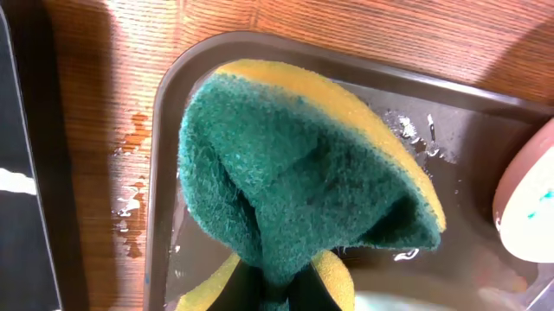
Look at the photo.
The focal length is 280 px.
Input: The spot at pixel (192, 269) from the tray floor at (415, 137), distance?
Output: approx. 18.6 cm
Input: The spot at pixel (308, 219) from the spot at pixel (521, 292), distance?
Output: approx. 36.2 cm
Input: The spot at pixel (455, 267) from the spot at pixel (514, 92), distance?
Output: approx. 16.1 cm
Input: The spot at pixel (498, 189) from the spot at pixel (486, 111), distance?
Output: approx. 6.4 cm
